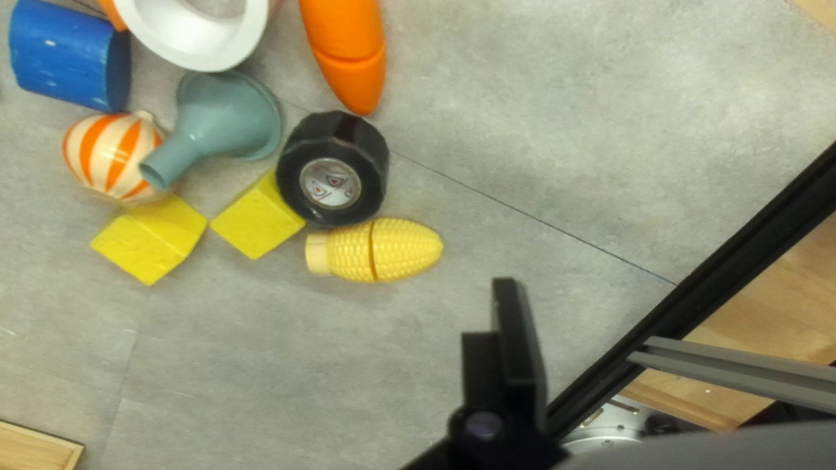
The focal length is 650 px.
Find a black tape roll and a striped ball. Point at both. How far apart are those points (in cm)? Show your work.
Black tape roll: pixel (335, 157), depth ≈ 32.2 cm
Striped ball: pixel (109, 140), depth ≈ 30.9 cm
Gap in the image plane ≈ 10.5 cm
Depth gap = 32.2 − 30.9 = 1.3 cm
Straight-line distance = √(gap in the image plane² + depth gap²) = √(10.5² + 1.3²) = 10.6 cm
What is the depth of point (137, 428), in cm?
54.2
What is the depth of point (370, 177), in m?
0.33
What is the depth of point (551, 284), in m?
0.42
